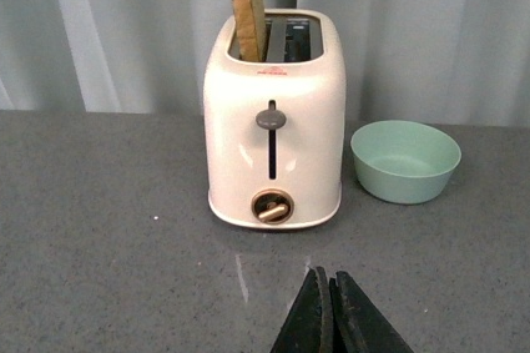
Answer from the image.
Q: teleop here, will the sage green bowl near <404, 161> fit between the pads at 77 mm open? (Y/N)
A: N
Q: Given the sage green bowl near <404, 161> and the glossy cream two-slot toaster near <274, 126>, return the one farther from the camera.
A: sage green bowl
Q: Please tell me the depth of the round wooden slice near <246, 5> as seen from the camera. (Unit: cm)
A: 44.8
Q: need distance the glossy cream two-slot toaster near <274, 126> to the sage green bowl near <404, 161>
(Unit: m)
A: 0.264
